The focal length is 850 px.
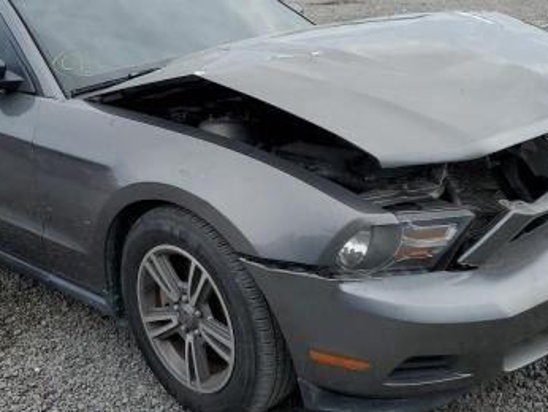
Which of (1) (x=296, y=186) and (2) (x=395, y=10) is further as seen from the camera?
(2) (x=395, y=10)

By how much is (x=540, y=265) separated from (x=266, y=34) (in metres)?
1.82

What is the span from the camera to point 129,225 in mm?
3015

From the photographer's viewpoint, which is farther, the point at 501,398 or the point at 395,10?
the point at 395,10

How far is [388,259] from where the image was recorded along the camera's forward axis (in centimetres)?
248

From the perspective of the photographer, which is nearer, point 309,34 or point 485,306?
point 485,306

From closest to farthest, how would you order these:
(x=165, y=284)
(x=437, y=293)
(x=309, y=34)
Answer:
(x=437, y=293) < (x=165, y=284) < (x=309, y=34)

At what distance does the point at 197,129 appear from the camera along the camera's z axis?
2.91m

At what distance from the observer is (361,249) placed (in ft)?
8.04

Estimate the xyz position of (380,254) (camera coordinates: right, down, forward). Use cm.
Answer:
(31, 14, 247)

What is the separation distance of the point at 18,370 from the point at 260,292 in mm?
1322

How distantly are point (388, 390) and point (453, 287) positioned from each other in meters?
0.36

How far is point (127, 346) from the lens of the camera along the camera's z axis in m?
3.49

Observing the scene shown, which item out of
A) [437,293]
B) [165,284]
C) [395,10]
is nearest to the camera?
[437,293]

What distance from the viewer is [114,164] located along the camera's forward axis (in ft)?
9.63

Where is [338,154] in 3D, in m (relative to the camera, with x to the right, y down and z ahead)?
(0.22, -0.18, 2.93)

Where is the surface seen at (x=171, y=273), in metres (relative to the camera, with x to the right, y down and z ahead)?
(-0.35, 0.23, 2.87)

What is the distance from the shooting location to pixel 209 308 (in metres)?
2.81

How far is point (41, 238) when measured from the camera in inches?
132

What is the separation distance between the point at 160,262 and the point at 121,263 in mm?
260

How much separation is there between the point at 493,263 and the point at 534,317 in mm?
192

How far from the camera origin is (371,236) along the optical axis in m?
2.45

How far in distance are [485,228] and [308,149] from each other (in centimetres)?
65
